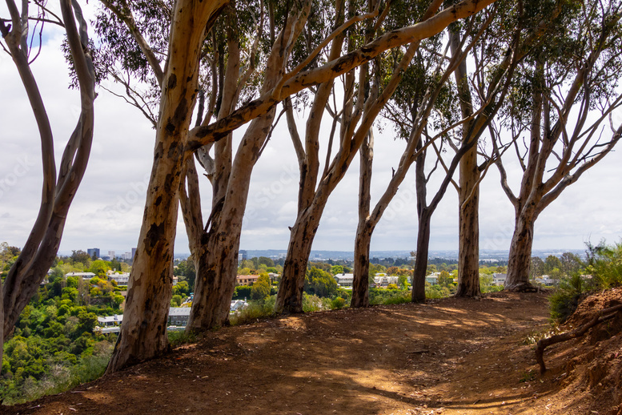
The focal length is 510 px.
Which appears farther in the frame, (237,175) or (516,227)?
(516,227)

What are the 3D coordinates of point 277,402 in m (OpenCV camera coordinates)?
(-0.31, 1.80, 4.73)

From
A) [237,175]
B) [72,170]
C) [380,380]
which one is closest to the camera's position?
[380,380]

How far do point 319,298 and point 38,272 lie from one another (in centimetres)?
628

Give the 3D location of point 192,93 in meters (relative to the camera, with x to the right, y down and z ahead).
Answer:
(-1.26, -1.21, 5.49)

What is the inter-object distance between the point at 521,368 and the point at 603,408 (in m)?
1.71

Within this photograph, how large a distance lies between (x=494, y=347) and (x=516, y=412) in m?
2.79

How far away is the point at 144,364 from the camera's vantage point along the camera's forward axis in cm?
543

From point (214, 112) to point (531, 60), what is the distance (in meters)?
8.42

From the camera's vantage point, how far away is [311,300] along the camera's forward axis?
10805 mm

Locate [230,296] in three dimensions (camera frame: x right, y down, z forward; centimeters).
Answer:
(-122, 136, 785)

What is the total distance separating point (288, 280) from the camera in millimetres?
9053

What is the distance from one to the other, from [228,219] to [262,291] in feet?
13.8

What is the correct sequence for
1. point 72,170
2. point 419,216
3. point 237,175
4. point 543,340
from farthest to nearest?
point 419,216 → point 237,175 → point 72,170 → point 543,340

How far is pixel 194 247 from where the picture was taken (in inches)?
325

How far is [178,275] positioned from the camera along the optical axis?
50.3 feet

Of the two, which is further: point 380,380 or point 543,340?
point 380,380

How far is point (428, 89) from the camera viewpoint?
1143cm

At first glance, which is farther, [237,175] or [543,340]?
[237,175]

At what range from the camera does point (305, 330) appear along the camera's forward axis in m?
7.66

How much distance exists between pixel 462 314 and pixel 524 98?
5.82 m

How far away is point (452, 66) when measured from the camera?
1104 cm

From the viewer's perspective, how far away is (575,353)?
4504mm
